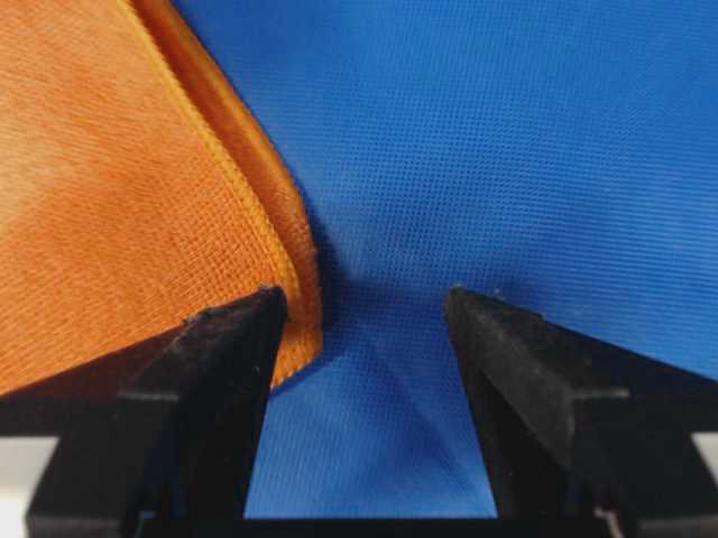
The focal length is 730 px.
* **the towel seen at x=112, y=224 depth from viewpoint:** 19.1 centimetres
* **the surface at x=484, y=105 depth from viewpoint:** 20.4 centimetres
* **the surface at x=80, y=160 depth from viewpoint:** 19.4 centimetres
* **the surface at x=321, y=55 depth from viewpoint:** 20.7 centimetres
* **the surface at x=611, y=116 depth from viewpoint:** 19.9 centimetres
